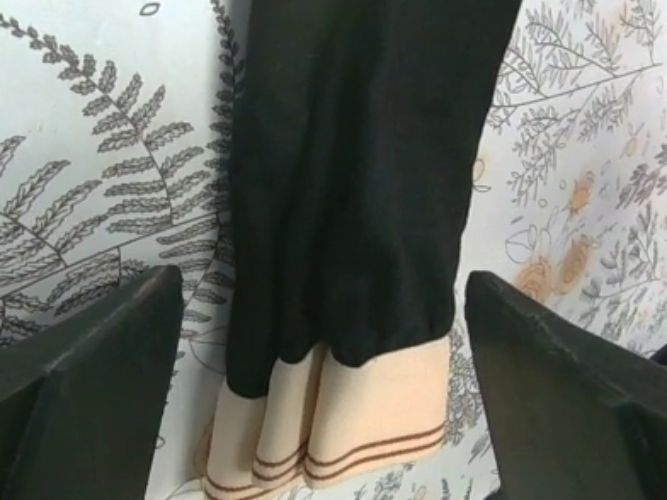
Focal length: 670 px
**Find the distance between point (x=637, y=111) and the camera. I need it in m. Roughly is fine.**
0.31

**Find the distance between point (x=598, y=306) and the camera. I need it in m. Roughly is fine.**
0.36

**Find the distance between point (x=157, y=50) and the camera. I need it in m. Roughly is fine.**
0.13

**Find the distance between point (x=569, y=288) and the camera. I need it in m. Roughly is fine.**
0.32

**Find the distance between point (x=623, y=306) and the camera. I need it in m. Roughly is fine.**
0.39

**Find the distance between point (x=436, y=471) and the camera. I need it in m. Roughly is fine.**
0.29

